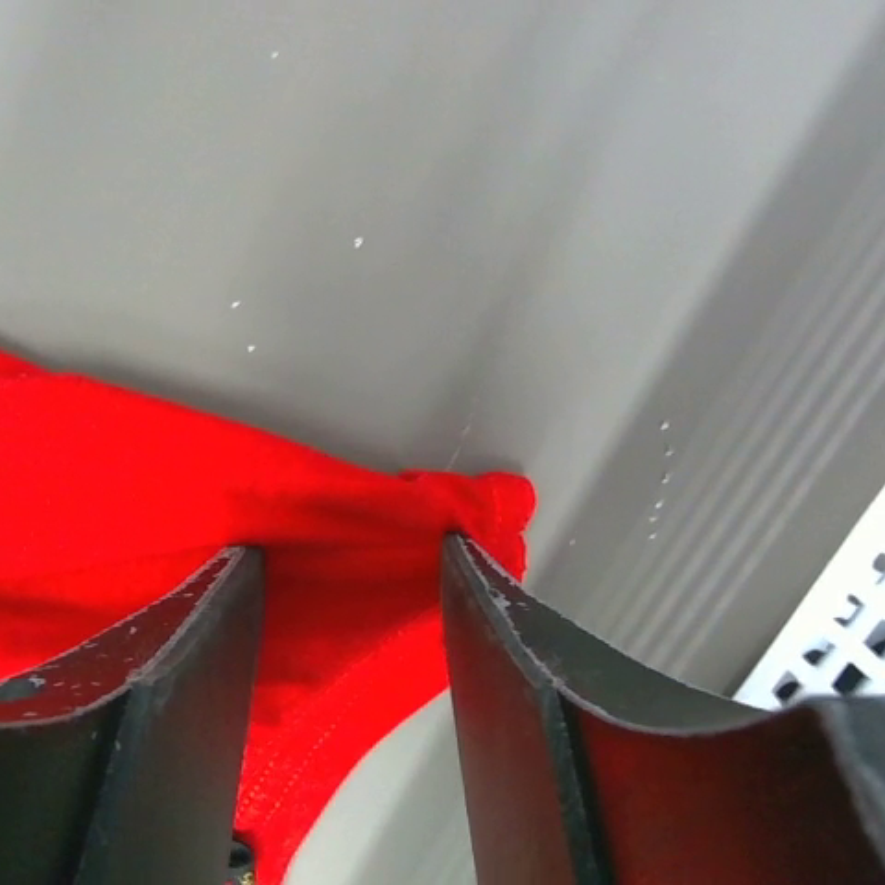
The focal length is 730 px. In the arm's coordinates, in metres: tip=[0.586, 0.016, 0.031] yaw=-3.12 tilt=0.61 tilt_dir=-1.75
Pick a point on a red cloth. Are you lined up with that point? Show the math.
Red cloth: pixel (0, 480)
Spot straight below the gripper: (350, 546)
Offset right in the picture ≈ -0.066 m
Offset up in the picture ≈ 0.017 m
Picture right, in the arm's axes = (cos(yaw), sin(yaw)) = (cos(-3.12), sin(-3.12)) = (-1.000, -0.022)
Picture up, in the arm's axes = (-sin(yaw), cos(yaw)) = (0.022, -1.000)
Move = offset right × picture right + offset up × picture up = -0.066 × (-1.000, -0.022) + 0.017 × (0.022, -1.000) = (0.066, -0.016) m
Goal = tip + move = (0.586, 0.016) + (0.066, -0.016) = (0.652, 0.000) m
Distance to move = √(0.066² + (-0.016)²) = 0.068 m
Lined up (within 0.02 m)? 0.068 ≥ 0.02, so no
